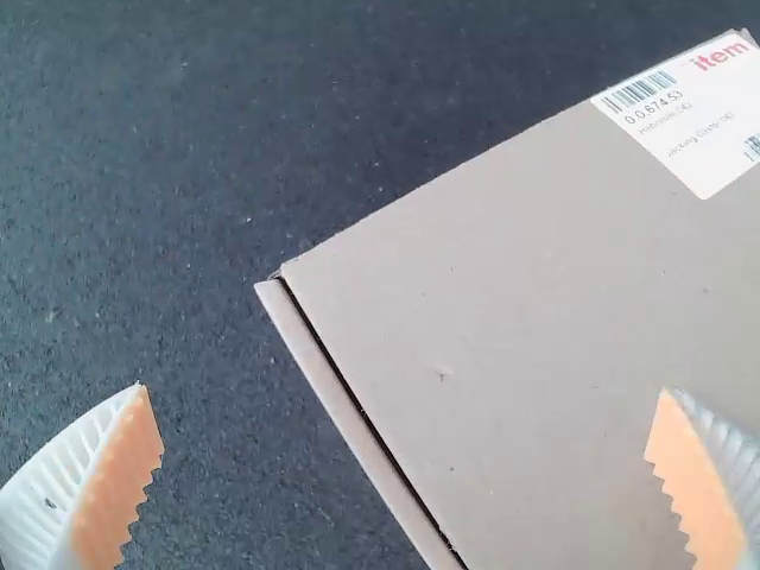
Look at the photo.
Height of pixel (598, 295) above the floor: 9.4 cm
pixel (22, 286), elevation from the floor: 0.0 cm
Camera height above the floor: 23.6 cm
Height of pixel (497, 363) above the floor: 9.3 cm
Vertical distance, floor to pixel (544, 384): 9.3 cm
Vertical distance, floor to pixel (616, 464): 9.5 cm
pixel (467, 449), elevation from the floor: 9.3 cm
